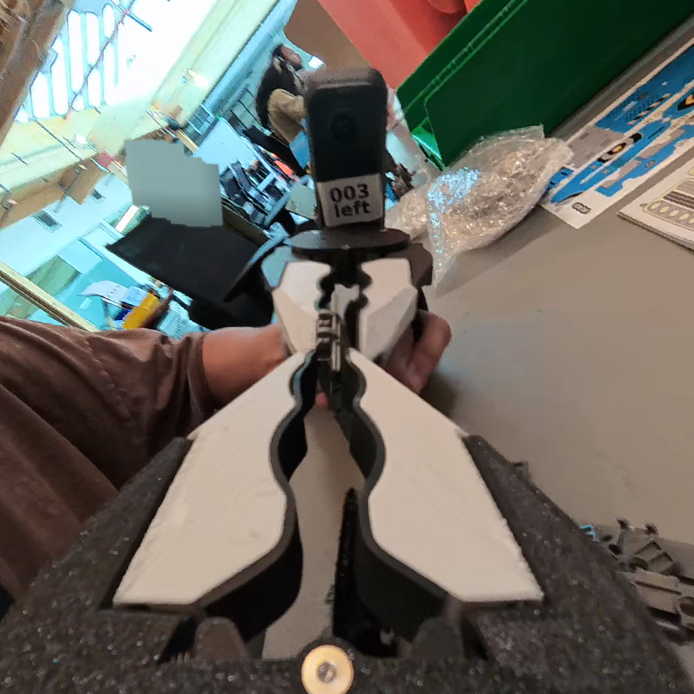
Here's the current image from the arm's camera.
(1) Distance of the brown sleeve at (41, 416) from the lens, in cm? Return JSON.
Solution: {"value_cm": 39.0}
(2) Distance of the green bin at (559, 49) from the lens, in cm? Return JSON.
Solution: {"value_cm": 39.8}
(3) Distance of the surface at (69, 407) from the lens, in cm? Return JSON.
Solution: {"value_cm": 40.8}
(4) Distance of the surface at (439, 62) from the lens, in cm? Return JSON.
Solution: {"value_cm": 57.2}
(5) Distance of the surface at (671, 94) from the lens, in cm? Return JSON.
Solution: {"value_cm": 33.8}
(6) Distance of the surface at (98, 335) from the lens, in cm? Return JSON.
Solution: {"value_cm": 47.0}
